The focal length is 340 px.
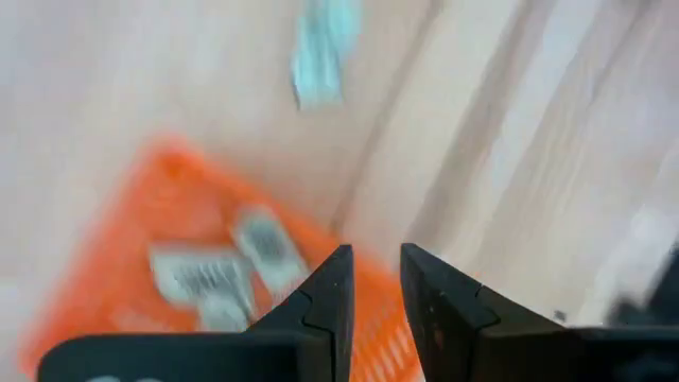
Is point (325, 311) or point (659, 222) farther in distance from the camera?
point (659, 222)

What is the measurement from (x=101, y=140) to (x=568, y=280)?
295 millimetres

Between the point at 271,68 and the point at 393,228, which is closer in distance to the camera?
the point at 271,68

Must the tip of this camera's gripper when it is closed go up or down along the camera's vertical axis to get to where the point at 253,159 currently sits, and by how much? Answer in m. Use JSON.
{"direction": "up", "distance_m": 0.038}

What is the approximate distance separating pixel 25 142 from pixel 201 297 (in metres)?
0.12

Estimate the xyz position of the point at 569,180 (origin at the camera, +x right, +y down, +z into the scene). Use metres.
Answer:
(0.144, -0.009, 0.216)

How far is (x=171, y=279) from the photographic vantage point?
0.618ft

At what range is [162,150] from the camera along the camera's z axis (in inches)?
7.23

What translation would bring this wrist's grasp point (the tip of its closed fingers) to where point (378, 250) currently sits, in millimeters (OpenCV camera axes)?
(12, 15, 98)

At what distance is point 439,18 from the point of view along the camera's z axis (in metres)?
0.19

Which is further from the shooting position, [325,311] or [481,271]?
[481,271]

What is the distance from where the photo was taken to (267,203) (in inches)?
7.67

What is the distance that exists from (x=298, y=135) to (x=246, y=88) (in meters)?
0.04

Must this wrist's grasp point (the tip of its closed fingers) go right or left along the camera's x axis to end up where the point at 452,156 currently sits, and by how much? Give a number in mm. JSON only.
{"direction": "right", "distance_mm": 55}

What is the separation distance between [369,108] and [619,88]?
0.518 feet

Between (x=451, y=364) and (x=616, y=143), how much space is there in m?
0.22

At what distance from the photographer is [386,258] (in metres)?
0.21

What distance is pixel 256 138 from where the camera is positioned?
0.19 m

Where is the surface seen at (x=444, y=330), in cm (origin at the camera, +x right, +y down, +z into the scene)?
(2.1, 2.9, 7.2)

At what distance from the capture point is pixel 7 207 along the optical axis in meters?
0.18

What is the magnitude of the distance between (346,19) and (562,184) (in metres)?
0.17

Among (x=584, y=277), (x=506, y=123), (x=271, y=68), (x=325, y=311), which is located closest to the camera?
(x=325, y=311)

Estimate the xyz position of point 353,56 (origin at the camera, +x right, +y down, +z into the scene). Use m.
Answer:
(0.006, -0.076, 0.188)

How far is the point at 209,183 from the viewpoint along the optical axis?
0.621ft

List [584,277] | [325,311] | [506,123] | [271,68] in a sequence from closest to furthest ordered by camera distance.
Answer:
[325,311]
[271,68]
[506,123]
[584,277]

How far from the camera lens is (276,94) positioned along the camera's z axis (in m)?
0.19

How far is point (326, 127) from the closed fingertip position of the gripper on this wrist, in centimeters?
10.2
